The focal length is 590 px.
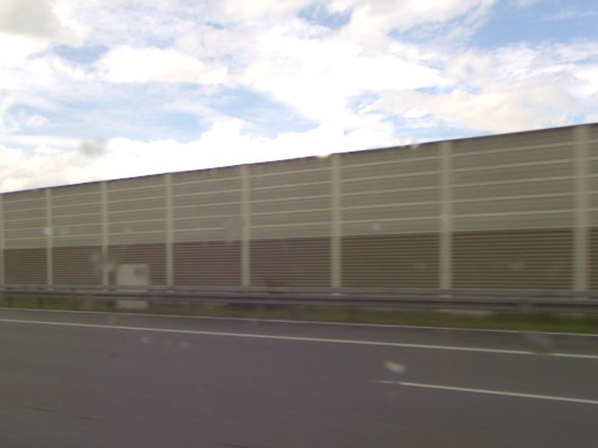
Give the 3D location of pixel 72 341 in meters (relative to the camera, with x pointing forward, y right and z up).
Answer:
(12.31, -4.96, -2.47)

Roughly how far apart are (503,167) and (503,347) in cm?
980

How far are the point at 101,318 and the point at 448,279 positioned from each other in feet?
38.4

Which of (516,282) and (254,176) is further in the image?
(254,176)

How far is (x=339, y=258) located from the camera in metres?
22.4

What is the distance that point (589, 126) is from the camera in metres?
19.2

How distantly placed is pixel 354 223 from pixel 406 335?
348 inches

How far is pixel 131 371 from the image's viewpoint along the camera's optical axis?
8572mm

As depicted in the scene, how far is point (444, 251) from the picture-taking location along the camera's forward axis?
20743 mm

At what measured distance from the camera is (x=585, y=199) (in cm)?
1905

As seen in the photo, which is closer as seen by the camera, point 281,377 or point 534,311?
point 281,377

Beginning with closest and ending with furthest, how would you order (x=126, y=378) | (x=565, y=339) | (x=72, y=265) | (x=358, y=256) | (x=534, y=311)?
1. (x=126, y=378)
2. (x=565, y=339)
3. (x=534, y=311)
4. (x=358, y=256)
5. (x=72, y=265)

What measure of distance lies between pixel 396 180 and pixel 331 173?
255 centimetres

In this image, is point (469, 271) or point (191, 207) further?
point (191, 207)

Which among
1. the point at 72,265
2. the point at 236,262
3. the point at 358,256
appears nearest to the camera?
the point at 358,256

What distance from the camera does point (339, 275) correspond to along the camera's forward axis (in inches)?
883

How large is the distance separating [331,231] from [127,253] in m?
10.4

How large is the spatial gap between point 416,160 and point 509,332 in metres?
7.88

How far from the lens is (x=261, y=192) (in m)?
24.2

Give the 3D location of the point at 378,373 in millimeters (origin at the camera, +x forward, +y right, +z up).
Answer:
(8760, 1162, -2134)

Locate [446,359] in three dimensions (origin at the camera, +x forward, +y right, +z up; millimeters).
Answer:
(10127, 2471, -2218)

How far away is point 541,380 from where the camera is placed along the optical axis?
8.47 m

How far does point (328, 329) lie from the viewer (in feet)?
50.2
